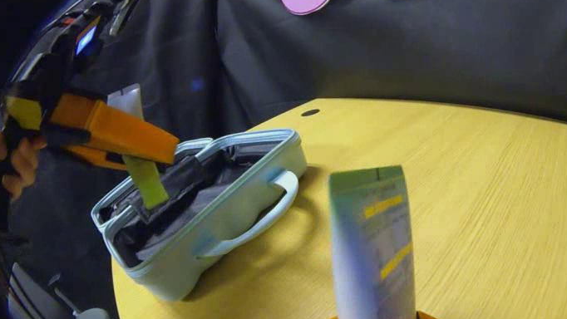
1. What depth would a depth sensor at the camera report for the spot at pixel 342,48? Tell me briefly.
The depth is 68.3 cm.
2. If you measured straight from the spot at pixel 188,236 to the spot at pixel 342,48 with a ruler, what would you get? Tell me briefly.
It comes to 65.4 cm.
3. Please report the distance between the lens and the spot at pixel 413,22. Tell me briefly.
The depth is 48.6 cm.
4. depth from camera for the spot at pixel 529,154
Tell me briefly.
Around 26.9 cm.
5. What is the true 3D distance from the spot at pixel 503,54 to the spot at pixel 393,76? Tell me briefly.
approx 28.8 cm
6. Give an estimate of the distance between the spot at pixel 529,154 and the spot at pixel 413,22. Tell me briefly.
Straight line: 42.0 cm.
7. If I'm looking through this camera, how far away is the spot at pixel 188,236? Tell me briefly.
Its depth is about 27.3 cm.
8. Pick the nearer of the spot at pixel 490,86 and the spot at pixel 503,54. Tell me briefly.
The spot at pixel 503,54.
